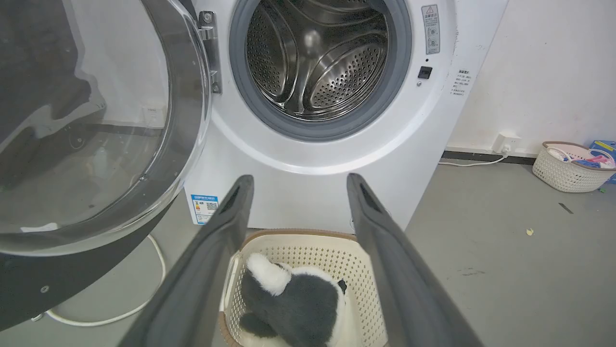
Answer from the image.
| the point at (529, 216) camera depth | 84.5 centimetres |
| z offset the point at (470, 213) from the point at (407, 100) | 36.1 centimetres |
| distance from the point at (470, 213) to the point at (529, 216) | 24.1 centimetres |
| more distant: the point at (373, 123) or the point at (546, 167) | the point at (546, 167) |
